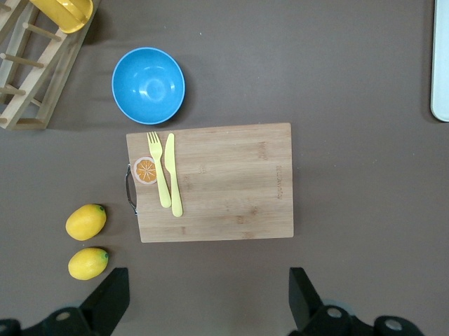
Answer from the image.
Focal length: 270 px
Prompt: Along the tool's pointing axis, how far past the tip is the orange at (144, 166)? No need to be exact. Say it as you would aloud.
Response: Forty centimetres.

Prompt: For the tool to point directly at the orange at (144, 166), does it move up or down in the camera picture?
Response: Up.

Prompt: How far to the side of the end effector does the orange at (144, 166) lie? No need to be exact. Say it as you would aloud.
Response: Sixteen centimetres left.

